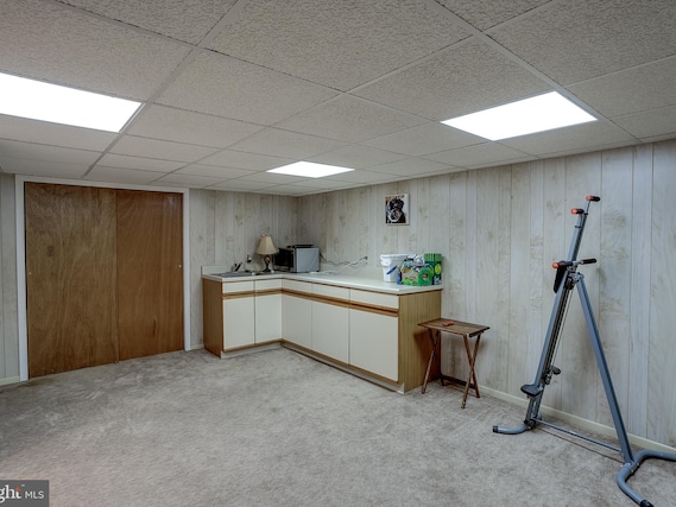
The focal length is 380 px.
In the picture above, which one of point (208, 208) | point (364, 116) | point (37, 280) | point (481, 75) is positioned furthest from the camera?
point (208, 208)

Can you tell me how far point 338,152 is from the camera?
2882 mm

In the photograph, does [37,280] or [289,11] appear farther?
[37,280]

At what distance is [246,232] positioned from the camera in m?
5.47

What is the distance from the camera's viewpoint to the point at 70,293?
4.28m

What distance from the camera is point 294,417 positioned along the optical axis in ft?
10.2

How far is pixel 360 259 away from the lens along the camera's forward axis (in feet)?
16.0

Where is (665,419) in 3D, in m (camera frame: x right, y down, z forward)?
(2.23, 1.13, 2.53)

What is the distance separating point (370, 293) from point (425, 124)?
202 cm

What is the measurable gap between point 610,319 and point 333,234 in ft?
11.1

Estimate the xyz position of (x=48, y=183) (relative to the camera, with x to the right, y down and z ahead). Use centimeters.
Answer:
(-308, -75, 411)

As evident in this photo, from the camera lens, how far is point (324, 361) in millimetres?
4493

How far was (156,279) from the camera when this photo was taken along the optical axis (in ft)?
15.8

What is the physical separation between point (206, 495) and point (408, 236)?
3022 mm

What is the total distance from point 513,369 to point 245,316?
309 cm

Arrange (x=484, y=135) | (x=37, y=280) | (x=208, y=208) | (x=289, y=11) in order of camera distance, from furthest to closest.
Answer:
(x=208, y=208)
(x=37, y=280)
(x=484, y=135)
(x=289, y=11)

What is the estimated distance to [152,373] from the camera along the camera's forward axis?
417 centimetres

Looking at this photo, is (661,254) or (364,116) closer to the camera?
(364,116)

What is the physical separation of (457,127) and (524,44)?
0.98 m

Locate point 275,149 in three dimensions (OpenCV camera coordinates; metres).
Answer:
(-0.46, -0.76, 2.77)

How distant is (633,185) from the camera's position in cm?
264

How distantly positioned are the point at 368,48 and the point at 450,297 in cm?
297

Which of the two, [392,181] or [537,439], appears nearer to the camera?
[537,439]
